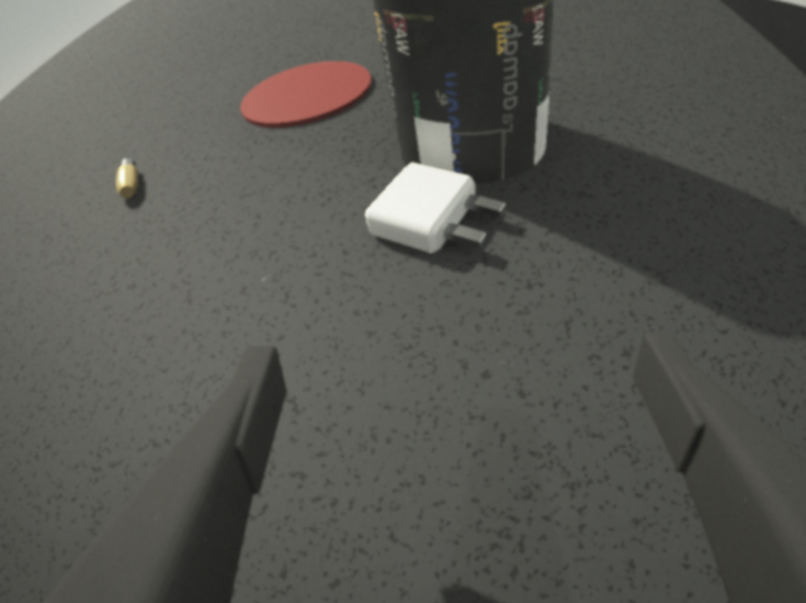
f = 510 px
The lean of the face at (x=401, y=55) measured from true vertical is 1°.
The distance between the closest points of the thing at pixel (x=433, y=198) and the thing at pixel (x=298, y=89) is 4 inches.
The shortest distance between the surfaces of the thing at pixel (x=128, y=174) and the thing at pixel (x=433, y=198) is 7 inches.
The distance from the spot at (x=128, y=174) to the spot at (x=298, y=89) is 5 inches.
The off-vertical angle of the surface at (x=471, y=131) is 1°.
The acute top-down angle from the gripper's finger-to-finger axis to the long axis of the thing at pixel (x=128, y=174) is 66°.
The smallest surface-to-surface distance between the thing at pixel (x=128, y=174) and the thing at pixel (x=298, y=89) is 3 inches.
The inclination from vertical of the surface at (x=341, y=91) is 90°.
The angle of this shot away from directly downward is 41°.
